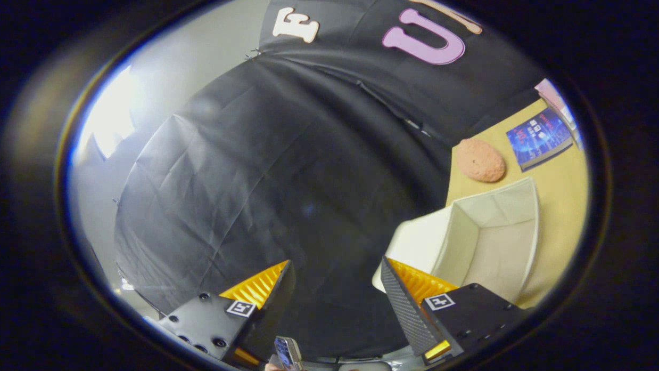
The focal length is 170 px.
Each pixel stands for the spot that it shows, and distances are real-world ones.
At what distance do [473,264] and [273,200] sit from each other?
0.624m

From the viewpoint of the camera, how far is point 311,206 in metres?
0.578

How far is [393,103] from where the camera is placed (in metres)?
0.732

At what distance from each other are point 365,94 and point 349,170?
464mm

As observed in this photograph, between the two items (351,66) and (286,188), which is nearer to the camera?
(286,188)

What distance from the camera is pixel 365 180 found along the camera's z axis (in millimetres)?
637

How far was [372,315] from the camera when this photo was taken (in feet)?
1.686

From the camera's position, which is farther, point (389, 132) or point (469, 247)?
point (389, 132)

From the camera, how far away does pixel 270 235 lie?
1.743 ft

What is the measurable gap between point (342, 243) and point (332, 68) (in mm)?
924

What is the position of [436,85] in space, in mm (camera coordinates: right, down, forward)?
(460, -520, 535)

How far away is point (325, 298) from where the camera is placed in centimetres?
50.4

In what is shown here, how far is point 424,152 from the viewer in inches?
29.77

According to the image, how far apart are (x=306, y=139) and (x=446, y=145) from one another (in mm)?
715

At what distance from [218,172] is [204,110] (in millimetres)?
379

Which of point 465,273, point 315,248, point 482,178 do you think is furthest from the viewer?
point 315,248

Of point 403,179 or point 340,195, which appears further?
point 403,179

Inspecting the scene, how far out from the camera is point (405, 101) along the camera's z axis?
0.693 m

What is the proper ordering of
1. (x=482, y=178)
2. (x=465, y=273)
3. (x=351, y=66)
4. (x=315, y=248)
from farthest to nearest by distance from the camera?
(x=351, y=66) → (x=315, y=248) → (x=482, y=178) → (x=465, y=273)

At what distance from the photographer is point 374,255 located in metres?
0.575

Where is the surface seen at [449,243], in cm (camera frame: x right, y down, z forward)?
(23.8, 13.0, 27.0)

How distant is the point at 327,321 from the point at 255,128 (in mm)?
908

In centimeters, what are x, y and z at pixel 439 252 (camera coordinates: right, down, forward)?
(21.3, 14.7, 26.5)
